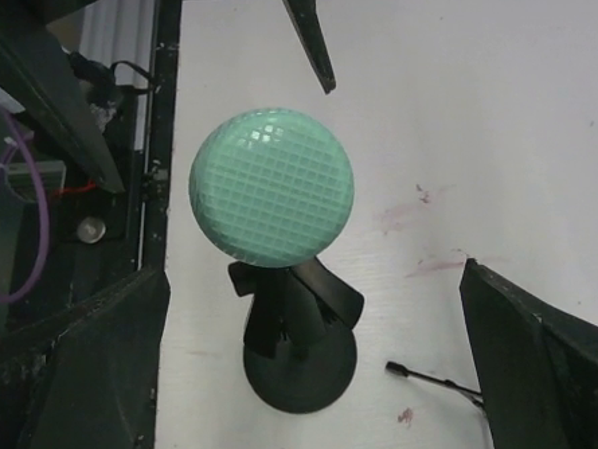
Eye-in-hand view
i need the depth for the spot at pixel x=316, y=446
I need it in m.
Roughly 0.490 m from the viewpoint.
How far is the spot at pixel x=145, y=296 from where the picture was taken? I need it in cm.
Close to 13.5 cm.
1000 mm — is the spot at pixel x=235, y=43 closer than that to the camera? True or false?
true
